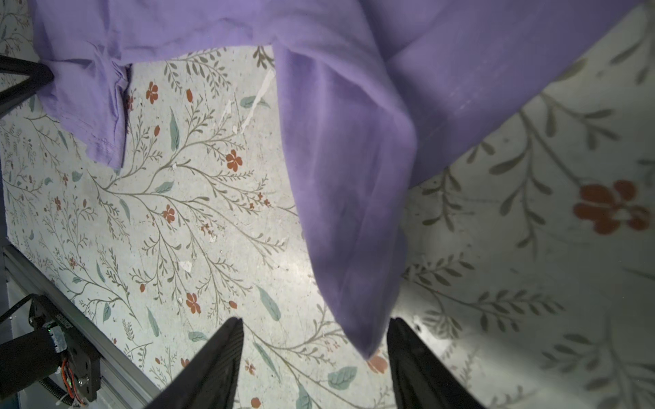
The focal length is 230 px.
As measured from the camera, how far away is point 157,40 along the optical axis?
0.180 meters

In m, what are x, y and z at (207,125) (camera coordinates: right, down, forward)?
(-0.078, -0.050, 0.166)

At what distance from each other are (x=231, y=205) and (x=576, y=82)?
17.7 cm

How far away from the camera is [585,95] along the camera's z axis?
0.263 ft

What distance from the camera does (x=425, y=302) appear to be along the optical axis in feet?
0.364

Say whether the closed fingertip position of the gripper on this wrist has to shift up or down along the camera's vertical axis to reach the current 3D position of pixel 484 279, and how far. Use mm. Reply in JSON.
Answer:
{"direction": "up", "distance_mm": 18}

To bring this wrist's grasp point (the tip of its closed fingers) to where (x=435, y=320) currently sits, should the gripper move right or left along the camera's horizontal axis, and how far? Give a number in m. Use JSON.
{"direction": "right", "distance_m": 0.058}

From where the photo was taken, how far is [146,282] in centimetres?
22.5

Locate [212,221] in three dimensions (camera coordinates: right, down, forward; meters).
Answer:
(-0.078, 0.016, 0.173)

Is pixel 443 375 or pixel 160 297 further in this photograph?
pixel 160 297

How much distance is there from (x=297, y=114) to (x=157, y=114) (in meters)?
0.151

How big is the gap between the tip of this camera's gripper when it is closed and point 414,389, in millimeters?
40

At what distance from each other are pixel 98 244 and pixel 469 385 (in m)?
0.362

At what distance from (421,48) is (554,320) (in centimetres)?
11.6

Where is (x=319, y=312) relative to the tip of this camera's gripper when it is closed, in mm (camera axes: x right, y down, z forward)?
(3, 14, 44)

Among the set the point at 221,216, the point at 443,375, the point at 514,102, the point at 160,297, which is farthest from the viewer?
the point at 160,297

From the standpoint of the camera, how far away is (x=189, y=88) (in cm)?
17.0

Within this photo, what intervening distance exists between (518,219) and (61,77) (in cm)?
42.4

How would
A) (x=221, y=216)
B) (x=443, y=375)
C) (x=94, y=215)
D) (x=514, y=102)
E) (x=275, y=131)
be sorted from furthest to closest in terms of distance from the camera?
(x=94, y=215) → (x=221, y=216) → (x=275, y=131) → (x=514, y=102) → (x=443, y=375)

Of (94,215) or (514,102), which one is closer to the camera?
(514,102)

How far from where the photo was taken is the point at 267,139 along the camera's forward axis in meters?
0.143

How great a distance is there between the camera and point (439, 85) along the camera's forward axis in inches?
3.87

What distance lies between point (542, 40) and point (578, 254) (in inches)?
2.95

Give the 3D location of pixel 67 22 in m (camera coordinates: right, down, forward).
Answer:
(-0.262, -0.176, 0.242)

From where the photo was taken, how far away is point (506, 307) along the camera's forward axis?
97mm

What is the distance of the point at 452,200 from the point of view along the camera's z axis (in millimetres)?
102

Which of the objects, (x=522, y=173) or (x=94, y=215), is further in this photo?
(x=94, y=215)
